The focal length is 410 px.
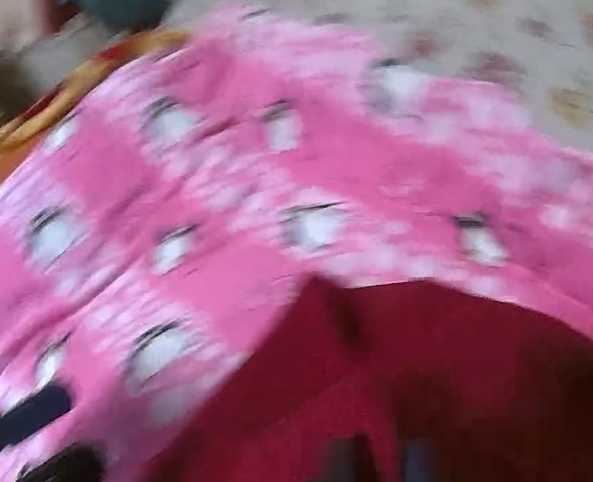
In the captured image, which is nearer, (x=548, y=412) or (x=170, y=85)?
(x=548, y=412)

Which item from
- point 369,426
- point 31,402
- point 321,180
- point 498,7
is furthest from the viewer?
point 321,180

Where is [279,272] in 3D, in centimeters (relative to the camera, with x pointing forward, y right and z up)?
(26.6, -1.1, -2.0)

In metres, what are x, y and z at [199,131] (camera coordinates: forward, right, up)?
(0.353, -0.087, 0.100)

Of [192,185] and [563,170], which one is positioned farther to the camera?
[192,185]

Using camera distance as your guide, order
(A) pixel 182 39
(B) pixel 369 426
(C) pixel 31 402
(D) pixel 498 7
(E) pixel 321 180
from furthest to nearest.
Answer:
1. (A) pixel 182 39
2. (E) pixel 321 180
3. (D) pixel 498 7
4. (C) pixel 31 402
5. (B) pixel 369 426

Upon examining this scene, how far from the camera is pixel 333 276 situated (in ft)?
0.836

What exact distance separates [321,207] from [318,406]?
168mm

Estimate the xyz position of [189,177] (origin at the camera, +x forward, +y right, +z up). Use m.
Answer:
(0.347, -0.092, 0.057)

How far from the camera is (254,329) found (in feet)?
0.768

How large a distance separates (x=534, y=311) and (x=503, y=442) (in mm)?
77

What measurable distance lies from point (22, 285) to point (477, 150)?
1.175ft

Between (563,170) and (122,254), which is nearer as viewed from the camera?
(563,170)

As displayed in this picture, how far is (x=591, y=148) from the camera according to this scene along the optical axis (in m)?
0.183

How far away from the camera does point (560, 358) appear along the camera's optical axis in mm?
165

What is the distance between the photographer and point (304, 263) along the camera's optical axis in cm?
26.8

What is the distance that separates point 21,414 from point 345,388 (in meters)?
0.167

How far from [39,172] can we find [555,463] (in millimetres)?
439

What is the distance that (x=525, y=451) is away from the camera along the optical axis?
13.8cm

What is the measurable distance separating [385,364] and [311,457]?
5.7cm

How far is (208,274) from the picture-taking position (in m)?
0.289

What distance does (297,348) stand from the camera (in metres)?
0.193

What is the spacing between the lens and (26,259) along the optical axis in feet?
1.006
